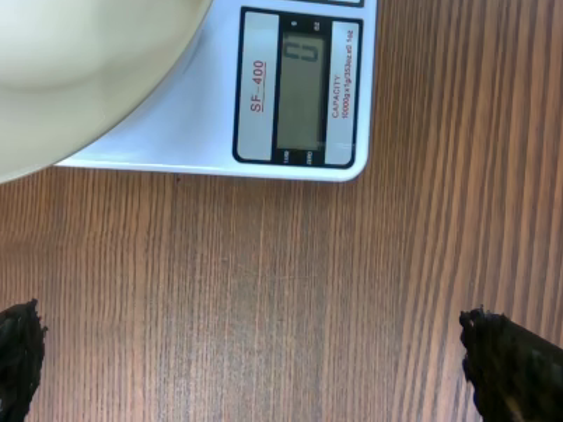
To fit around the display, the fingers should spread 2.0 centimeters.
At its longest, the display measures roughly 5.1 centimeters.
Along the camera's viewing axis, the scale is 20.0 centimeters out.
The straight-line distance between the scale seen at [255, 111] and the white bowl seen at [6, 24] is 10.5 centimeters.
